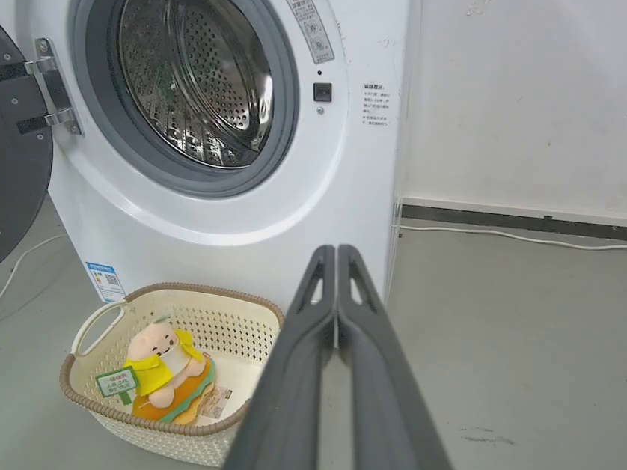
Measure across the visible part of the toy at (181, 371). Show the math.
Actual size ≈ 14.0 cm
Edge pixels: (125, 362), (214, 377)
Apparent size = √((214 - 125)² + (377 - 362)²) = 90 px
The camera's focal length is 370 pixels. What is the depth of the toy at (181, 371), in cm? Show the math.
Distance = focal length × actual size / apparent size = 370 × 14.0 / 90 = 57.6 cm
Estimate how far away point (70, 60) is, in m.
0.510
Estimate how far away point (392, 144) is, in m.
0.434
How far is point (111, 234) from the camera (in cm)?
65.6
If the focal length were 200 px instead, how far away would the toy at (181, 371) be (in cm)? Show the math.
Distance = focal length × actual size / apparent size = 200 × 14.0 / 90 = 31.1 cm
